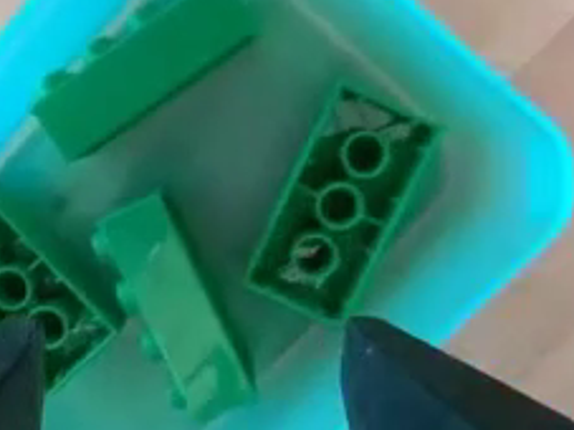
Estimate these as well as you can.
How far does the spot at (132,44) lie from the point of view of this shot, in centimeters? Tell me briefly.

Along the camera's viewing axis, the spot at (132,44) is 22.2 centimeters out.

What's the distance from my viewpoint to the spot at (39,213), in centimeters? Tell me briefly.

In this image, the depth of the spot at (39,213) is roughly 25.6 centimeters.

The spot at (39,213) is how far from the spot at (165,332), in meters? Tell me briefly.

Measured point to point, the spot at (165,332) and the spot at (39,213) are 0.059 meters apart.

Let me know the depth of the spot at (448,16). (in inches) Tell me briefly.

In this image, the depth of the spot at (448,16) is roughly 10.2 inches.

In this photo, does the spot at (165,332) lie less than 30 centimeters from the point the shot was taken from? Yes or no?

yes

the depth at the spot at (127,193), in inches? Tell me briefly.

From the viewpoint of this photo, the spot at (127,193) is 10.2 inches away.

